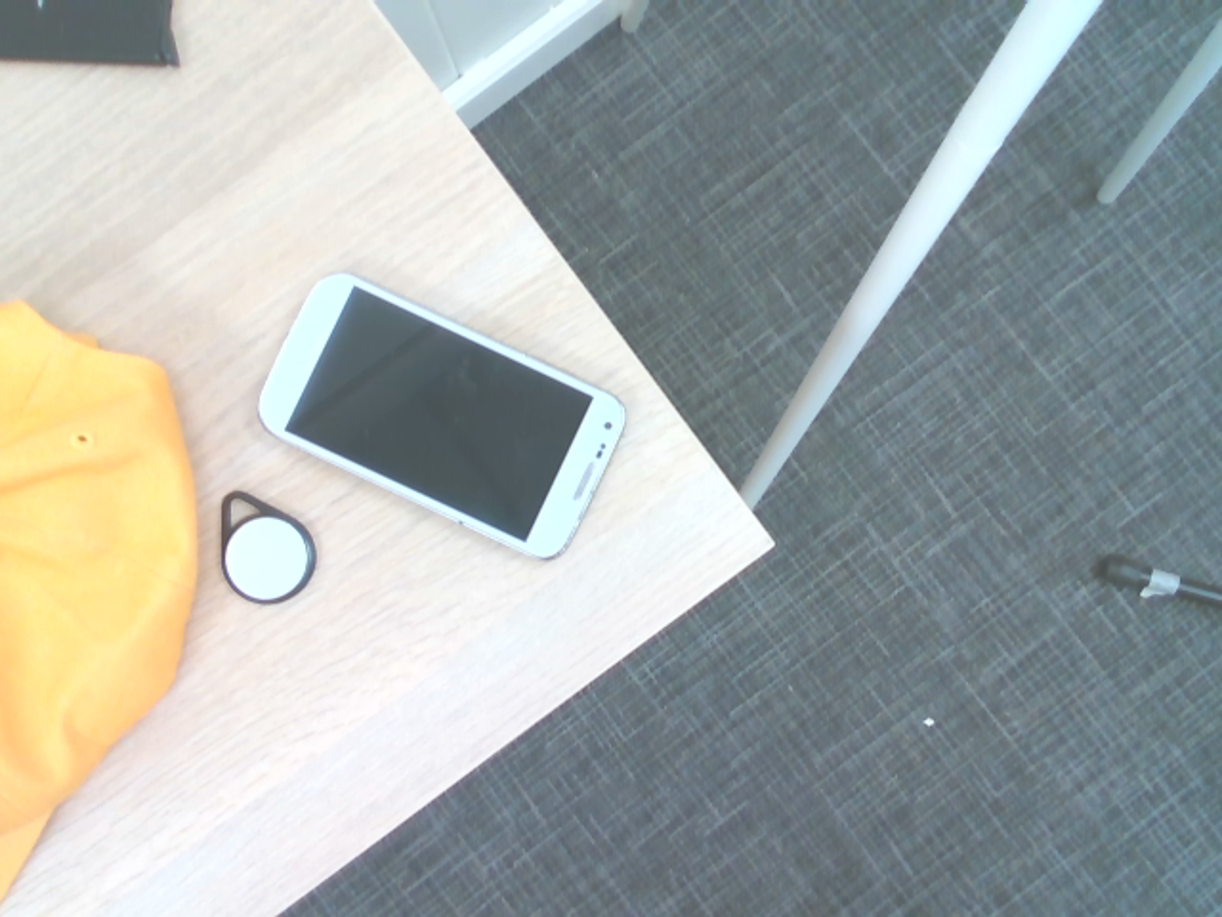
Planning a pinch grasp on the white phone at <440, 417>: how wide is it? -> Maybe 0.069m.
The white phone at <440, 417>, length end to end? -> 0.133m.
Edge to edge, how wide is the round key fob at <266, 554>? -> About 0.035m, judging by the image.
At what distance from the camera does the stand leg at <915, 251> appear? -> Roughly 0.580m from the viewpoint.
